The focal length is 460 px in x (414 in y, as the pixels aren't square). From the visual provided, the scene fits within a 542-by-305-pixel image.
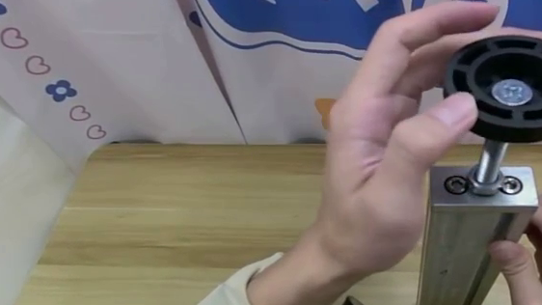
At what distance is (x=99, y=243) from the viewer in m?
0.65

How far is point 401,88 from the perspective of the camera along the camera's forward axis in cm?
20.6

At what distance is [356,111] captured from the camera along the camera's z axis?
19.0 cm

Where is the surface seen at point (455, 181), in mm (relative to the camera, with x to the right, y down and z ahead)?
(103, 17, 249)

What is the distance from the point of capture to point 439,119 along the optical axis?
0.16 m

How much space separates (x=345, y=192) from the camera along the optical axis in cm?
19.1

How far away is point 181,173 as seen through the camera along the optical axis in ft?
2.32

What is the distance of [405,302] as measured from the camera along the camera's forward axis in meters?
0.52

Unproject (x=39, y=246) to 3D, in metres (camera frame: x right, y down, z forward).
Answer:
(-0.292, 0.137, 0.671)

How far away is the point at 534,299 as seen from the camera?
25.9 centimetres

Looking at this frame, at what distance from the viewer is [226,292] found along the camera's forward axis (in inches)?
9.61
